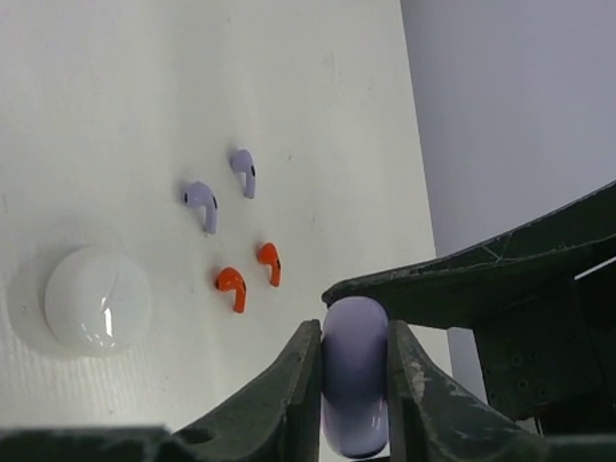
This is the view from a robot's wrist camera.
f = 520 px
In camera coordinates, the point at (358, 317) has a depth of 15.0 centimetres.
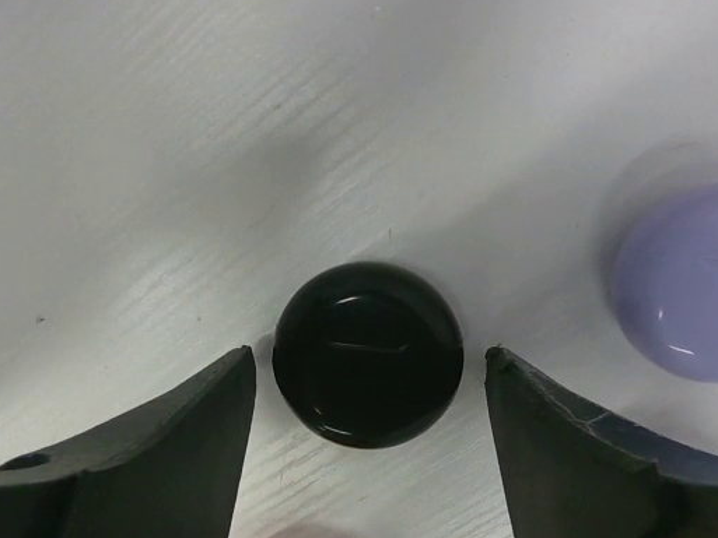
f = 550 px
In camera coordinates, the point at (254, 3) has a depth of 14.2 centimetres.
